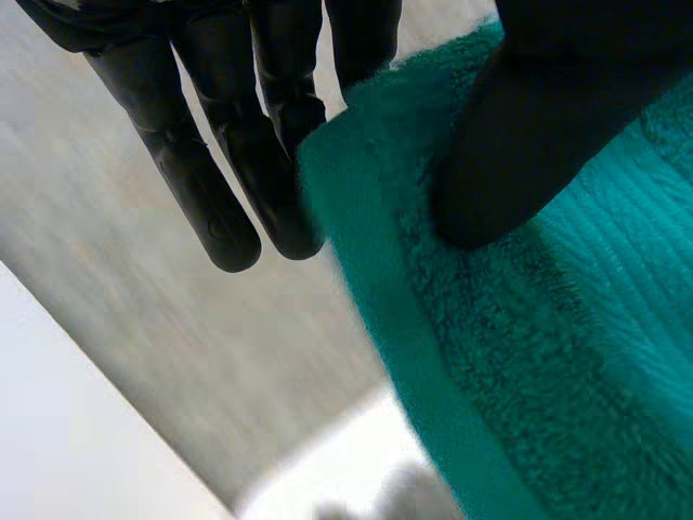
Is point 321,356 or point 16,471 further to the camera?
point 321,356

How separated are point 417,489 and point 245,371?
0.968 feet

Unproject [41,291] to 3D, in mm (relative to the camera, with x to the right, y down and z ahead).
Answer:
(-381, 35, 524)

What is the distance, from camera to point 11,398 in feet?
1.540

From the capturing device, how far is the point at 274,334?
0.575 meters

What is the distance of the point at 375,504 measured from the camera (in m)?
0.401

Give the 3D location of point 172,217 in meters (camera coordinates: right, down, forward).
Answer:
(-0.221, -0.059, 0.536)

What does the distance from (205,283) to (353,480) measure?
0.299 metres

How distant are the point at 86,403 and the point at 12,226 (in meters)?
0.233

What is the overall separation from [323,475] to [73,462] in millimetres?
285

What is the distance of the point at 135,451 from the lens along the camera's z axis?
52.3cm

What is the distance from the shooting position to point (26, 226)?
514mm

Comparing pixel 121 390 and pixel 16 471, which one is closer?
pixel 16 471

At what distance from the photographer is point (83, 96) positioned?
50.5 centimetres

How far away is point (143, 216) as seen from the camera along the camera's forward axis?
1.743ft

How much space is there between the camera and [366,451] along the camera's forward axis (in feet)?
1.642

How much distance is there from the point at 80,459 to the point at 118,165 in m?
0.348

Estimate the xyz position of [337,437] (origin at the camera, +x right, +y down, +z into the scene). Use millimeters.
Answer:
(-14, 234, 571)

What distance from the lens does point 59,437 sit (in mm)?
481

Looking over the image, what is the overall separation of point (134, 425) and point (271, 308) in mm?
229
